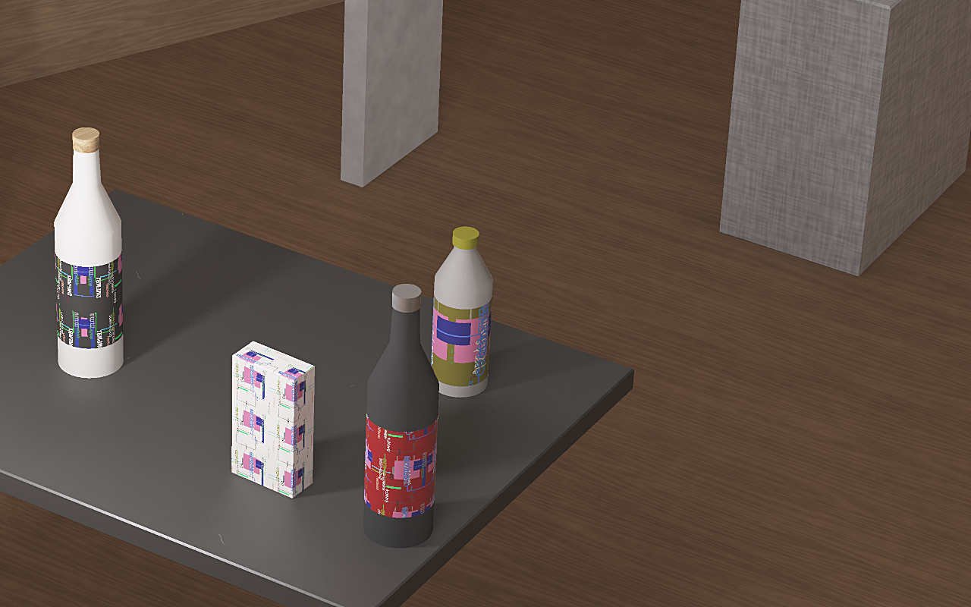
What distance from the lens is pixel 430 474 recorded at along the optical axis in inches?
137.45

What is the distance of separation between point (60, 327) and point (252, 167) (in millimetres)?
2051

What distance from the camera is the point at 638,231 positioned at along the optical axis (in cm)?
566.3

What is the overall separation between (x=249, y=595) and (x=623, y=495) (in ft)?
2.04

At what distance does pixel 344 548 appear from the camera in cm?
351.5

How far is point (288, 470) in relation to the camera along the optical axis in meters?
3.57

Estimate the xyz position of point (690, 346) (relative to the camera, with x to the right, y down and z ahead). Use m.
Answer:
(0.336, 0.070, 5.345)

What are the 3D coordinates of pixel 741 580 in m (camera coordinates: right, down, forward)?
(0.376, 0.407, 4.792)

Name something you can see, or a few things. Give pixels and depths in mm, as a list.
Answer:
- box (272,419): 3554 mm

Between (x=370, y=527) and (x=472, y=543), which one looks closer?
(x=370, y=527)

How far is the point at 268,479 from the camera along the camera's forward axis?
3.60 meters

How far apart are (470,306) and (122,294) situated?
40.6 cm

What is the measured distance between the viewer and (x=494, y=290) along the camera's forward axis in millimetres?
5471

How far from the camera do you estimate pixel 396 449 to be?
3453 millimetres

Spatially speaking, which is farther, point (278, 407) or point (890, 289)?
point (890, 289)

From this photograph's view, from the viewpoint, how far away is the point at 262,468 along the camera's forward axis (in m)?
3.60

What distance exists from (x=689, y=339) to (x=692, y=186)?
1.707 feet

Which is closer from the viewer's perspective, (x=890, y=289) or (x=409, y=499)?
(x=409, y=499)
